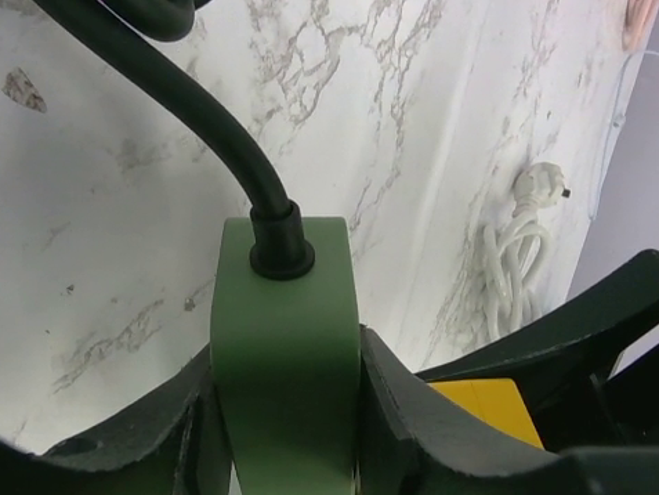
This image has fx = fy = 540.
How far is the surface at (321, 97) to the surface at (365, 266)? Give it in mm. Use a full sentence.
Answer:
Measured in 3D, the distance from the surface at (321, 97) to the surface at (365, 266) is 93 mm.
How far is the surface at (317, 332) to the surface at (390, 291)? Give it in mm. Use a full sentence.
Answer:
Measured in 3D, the distance from the surface at (317, 332) to the surface at (390, 291) is 201 mm.
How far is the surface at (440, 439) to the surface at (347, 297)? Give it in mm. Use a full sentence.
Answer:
Measured in 3D, the distance from the surface at (440, 439) to the surface at (347, 297) is 39 mm.
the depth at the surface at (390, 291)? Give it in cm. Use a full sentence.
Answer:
The depth of the surface at (390, 291) is 30.0 cm.
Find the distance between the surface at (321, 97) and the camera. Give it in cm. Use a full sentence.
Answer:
Looking through the camera, the surface at (321, 97) is about 20.8 cm away.
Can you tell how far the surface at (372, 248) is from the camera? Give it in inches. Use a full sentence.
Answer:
In camera coordinates, the surface at (372, 248) has a depth of 10.7 in.
